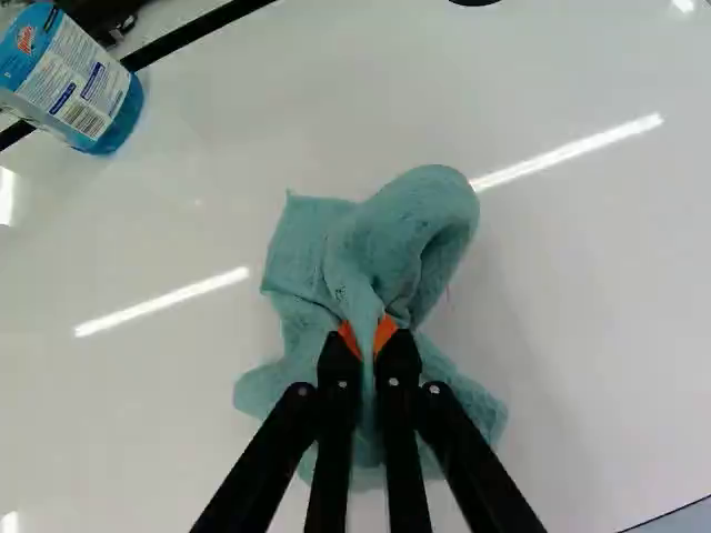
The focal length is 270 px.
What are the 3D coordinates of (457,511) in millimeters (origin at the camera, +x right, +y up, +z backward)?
(65, -167, -184)

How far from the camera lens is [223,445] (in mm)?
223

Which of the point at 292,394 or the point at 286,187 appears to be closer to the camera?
the point at 292,394

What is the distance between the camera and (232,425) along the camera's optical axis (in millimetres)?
225

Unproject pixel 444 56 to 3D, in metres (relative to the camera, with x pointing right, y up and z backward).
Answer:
(0.080, 0.222, -0.264)

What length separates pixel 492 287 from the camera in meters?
0.21

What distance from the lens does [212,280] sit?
25.6 cm

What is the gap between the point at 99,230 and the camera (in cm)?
29.0

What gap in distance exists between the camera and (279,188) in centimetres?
26.4

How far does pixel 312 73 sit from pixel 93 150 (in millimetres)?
265

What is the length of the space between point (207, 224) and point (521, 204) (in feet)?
0.98

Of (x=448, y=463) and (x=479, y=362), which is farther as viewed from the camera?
(x=479, y=362)

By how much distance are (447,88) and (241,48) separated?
249 millimetres

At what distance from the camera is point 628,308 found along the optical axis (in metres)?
0.20

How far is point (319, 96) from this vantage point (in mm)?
278

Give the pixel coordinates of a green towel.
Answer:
[301, 250]

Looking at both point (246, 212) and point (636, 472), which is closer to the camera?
point (636, 472)

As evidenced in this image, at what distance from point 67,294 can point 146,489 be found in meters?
0.22
